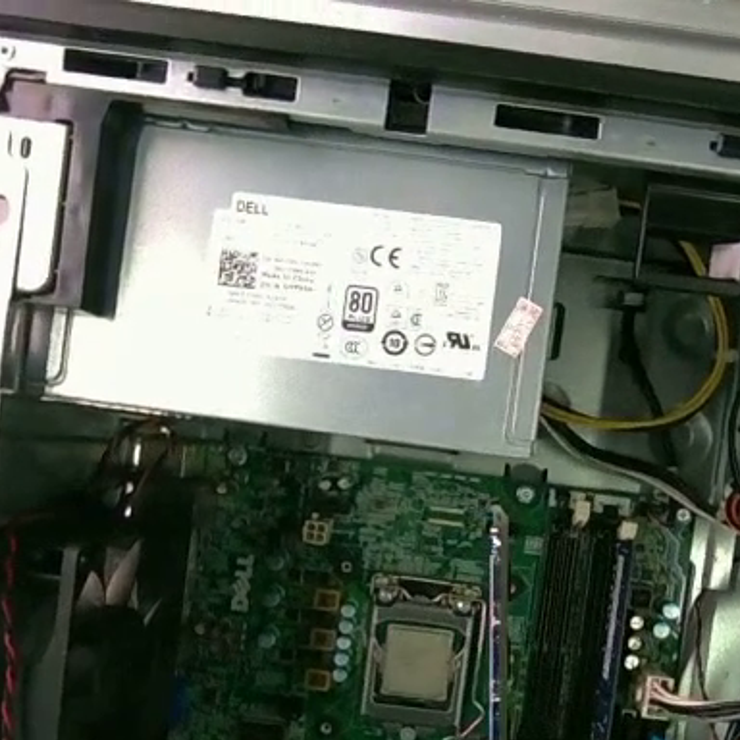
Tell me the width of the CPU socket in the real world. Give it in millimeters. -> 46 mm.
